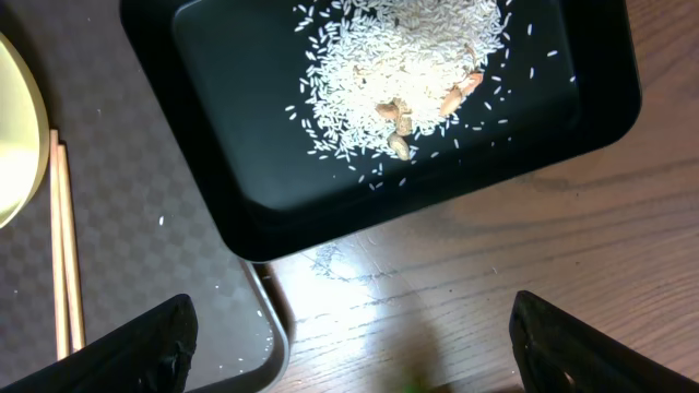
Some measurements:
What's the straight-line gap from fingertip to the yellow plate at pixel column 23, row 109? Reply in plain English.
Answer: The yellow plate sits 28.4 centimeters from the gripper's fingertips.
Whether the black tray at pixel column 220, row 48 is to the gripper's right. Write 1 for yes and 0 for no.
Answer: 0
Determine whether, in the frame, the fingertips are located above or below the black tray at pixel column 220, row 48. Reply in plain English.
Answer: The fingertips appear below the black tray at pixel column 220, row 48 in the frame.
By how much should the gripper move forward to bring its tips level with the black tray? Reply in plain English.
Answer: The fingertips would draw level with the black tray after a forward move of 18.6 centimeters.
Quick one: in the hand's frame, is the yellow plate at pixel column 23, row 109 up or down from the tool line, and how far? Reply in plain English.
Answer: The up/down move of the end effector in its own frame that lines it up with the yellow plate at pixel column 23, row 109 is 2.4 centimeters up.
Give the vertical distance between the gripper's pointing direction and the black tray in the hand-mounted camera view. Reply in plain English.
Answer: For the arm to point straight at the black tray, its up/down shift in the gripper's own frame is 6.2 centimeters up.
